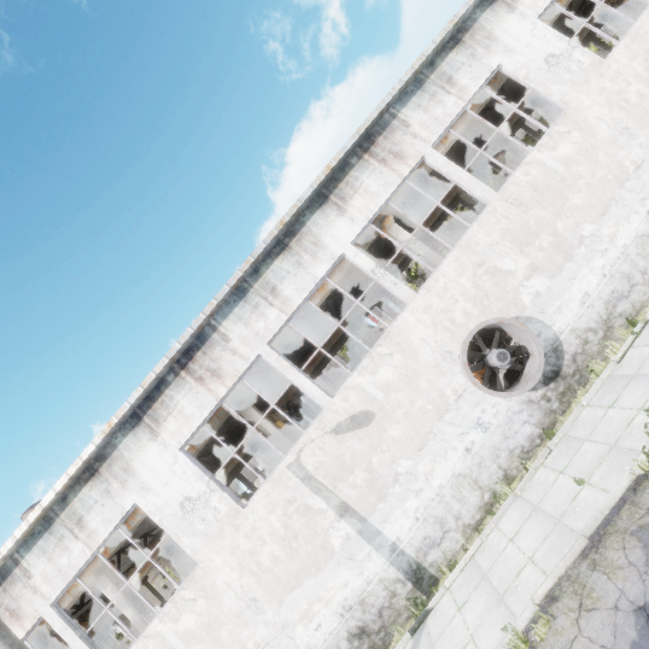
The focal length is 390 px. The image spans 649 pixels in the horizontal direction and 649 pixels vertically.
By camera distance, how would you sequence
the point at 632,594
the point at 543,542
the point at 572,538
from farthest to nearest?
the point at 543,542 > the point at 572,538 > the point at 632,594

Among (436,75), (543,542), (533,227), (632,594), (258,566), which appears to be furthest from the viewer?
(436,75)

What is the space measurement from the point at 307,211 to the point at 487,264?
5868 mm

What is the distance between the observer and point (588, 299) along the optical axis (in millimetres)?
11322

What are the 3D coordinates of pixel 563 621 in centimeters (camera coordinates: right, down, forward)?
(395, 492, 616)

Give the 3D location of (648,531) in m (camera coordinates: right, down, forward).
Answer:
(5.19, 3.32, 6.01)

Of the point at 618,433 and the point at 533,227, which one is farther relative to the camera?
the point at 533,227

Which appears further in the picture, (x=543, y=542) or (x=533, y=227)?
(x=533, y=227)

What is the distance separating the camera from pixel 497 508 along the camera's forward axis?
10.4 meters

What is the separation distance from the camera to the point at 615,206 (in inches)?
461

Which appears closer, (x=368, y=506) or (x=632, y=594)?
(x=632, y=594)

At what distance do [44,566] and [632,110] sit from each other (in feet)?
74.4

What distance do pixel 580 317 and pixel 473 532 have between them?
22.7 feet

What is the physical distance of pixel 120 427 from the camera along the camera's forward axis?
465 inches

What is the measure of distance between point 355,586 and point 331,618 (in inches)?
41.9

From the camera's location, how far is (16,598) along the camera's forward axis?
1120cm

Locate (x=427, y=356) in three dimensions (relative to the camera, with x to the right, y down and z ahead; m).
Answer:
(3.07, 0.97, 11.42)

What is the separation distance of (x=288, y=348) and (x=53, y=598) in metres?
16.2

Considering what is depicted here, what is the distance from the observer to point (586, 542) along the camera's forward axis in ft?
22.5

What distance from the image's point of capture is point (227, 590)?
424 inches

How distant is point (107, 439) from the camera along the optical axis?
38.4ft

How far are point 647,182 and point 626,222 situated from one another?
1.45m

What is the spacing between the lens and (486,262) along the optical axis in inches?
463
